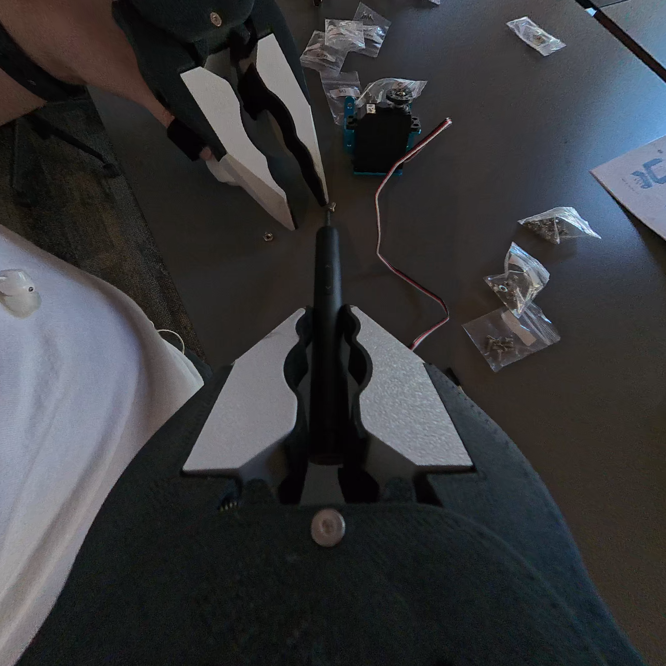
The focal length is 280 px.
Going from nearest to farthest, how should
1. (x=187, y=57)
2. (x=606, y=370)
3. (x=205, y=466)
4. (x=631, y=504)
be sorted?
(x=205, y=466) < (x=187, y=57) < (x=631, y=504) < (x=606, y=370)

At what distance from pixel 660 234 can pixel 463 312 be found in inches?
8.30

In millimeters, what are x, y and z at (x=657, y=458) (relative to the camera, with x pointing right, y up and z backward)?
(226, -88, -195)

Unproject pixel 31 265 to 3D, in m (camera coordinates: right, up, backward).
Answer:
(-0.160, 0.036, -0.148)

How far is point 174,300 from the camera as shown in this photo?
3.954ft

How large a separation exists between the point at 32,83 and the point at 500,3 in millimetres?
494

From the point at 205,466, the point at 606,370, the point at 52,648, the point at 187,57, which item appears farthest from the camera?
the point at 606,370

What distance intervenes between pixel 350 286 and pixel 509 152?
0.714 ft

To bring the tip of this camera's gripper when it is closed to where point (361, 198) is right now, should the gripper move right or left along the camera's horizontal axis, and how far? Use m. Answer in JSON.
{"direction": "right", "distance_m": 0.026}

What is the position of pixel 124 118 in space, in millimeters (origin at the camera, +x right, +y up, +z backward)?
(-178, 183, -239)

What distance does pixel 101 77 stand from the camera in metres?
0.172

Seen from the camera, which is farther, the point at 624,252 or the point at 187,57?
the point at 624,252

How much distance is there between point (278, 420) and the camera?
0.246 ft

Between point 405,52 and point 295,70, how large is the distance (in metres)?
0.199

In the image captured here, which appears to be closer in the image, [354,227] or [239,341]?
[239,341]

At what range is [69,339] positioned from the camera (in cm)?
13.3

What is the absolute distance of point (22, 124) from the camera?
4.374ft

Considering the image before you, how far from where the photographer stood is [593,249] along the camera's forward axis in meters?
0.245

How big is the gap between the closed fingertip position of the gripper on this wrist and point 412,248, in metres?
0.115

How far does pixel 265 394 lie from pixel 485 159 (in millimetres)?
306

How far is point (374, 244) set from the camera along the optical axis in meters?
0.226

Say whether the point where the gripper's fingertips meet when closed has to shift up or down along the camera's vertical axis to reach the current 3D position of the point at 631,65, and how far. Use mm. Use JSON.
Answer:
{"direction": "up", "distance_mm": 304}

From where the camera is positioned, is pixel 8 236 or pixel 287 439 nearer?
pixel 287 439

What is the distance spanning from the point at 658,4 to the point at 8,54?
28.36 inches

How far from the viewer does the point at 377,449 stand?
0.226 feet

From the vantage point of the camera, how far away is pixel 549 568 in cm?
4.8

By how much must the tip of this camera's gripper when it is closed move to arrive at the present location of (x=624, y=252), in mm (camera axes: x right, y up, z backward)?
(260, 59, -94)
